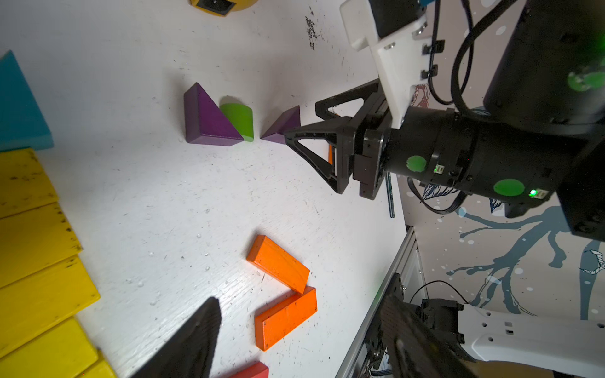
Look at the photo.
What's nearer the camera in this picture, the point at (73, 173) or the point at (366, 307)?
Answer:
The point at (73, 173).
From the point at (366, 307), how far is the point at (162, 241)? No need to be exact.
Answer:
39 centimeters.
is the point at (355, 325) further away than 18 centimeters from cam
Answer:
Yes.
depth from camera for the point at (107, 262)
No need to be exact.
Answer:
14 centimeters.
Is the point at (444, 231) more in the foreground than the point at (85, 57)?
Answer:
No.
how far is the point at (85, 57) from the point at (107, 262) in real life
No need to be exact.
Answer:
13 centimeters.
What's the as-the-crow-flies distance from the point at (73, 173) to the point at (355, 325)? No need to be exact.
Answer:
42 centimeters.
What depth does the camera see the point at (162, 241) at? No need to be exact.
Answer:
17 centimeters.
